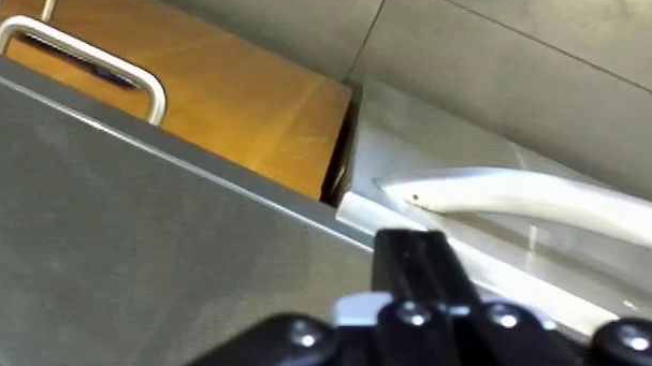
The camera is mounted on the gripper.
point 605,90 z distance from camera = 1180 millimeters.
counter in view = Yep.
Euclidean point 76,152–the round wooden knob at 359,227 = Not found.
